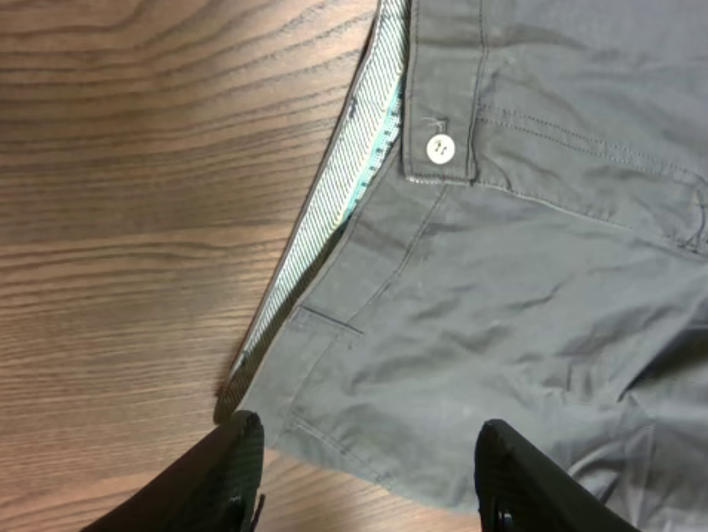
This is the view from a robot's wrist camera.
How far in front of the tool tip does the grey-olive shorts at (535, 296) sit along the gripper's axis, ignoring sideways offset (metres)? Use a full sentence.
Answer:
The approach depth from the fingertips to the grey-olive shorts at (535, 296) is about 0.196m.
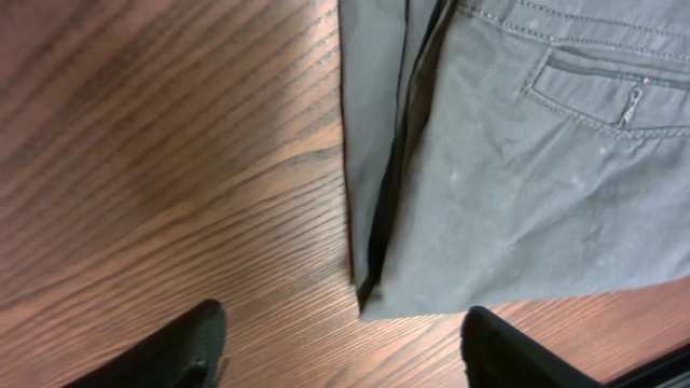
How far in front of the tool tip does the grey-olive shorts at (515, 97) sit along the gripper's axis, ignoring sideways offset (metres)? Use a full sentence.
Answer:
The approach depth from the fingertips to the grey-olive shorts at (515, 97) is about 0.109m.
